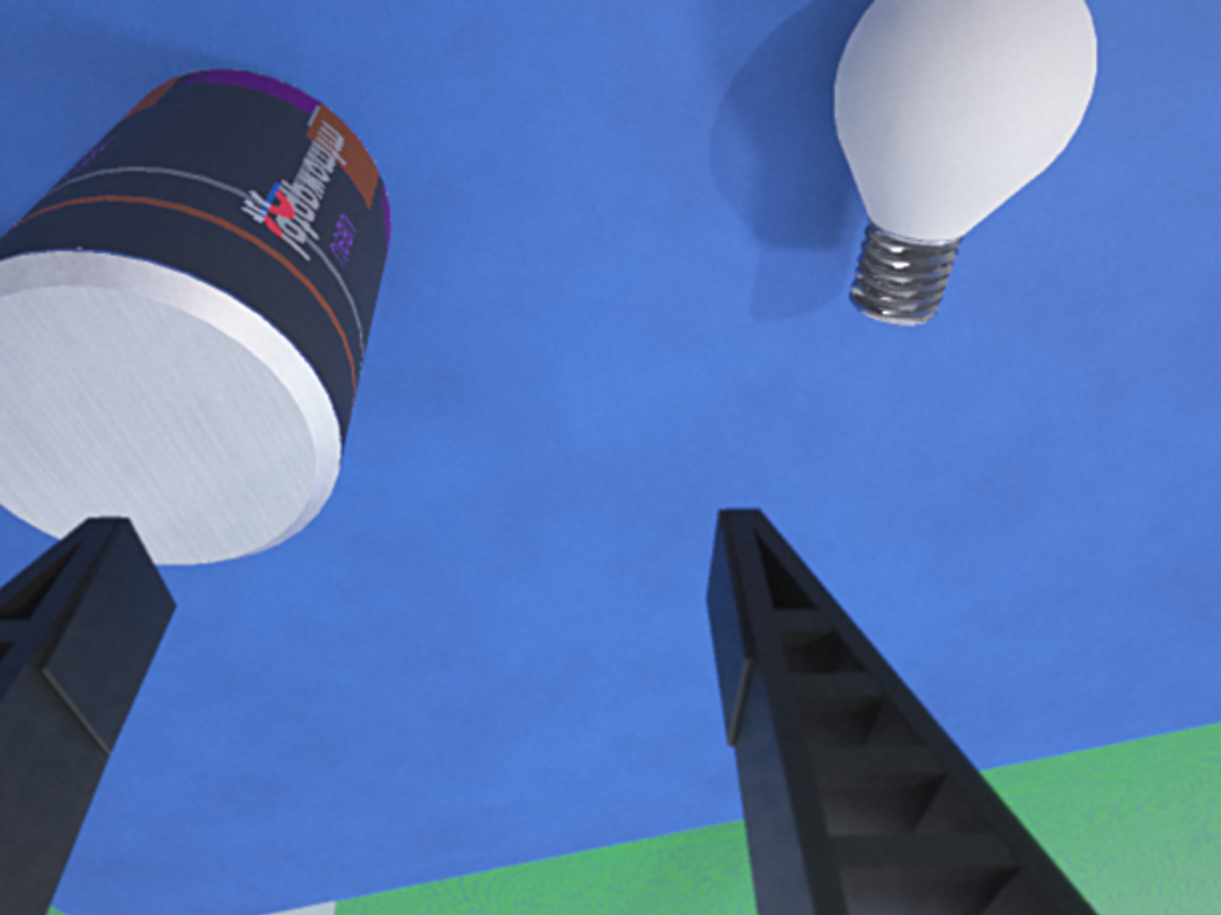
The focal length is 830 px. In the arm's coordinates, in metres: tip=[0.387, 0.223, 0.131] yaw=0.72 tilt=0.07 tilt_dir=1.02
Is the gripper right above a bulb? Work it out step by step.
Bulb: pixel (950, 129)
Spot straight below the gripper: (474, 70)
Offset right in the picture ≈ 0.106 m
Offset up in the picture ≈ 0.000 m
Picture right, in the arm's axes = (cos(yaw), sin(yaw)) = (cos(0.72), sin(0.72)) = (0.752, 0.659)
Picture up, in the arm's axes = (-sin(yaw), cos(yaw)) = (-0.659, 0.752)
Move = offset right × picture right + offset up × picture up = 0.106 × (0.752, 0.659) + 0.000 × (-0.659, 0.752) = (0.080, 0.070) m
New position = tip + move = (0.387, 0.223) + (0.080, 0.070) = (0.467, 0.293) m
Distance to move = √(0.080² + 0.070²) = 0.106 m
Lined up (within 0.02 m)? 0.106 ≥ 0.02, so no
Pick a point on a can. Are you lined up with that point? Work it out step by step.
Can: pixel (171, 324)
Spot straight below the gripper: (474, 70)
Offset right in the picture ≈ -0.048 m
Offset up in the picture ≈ -0.008 m
Picture right, in the arm's axes = (cos(yaw), sin(yaw)) = (cos(0.72), sin(0.72)) = (0.752, 0.659)
Picture up, in the arm's axes = (-sin(yaw), cos(yaw)) = (-0.659, 0.752)
Move = offset right × picture right + offset up × picture up = -0.048 × (0.752, 0.659) + (-0.008) × (-0.659, 0.752) = (-0.031, -0.038) m
New position = tip + move = (0.387, 0.223) + (-0.031, -0.038) = (0.356, 0.185) m
Distance to move = √((-0.031)² + (-0.038)²) = 0.049 m
Lined up (within 0.02 m)? 0.049 ≥ 0.02, so no
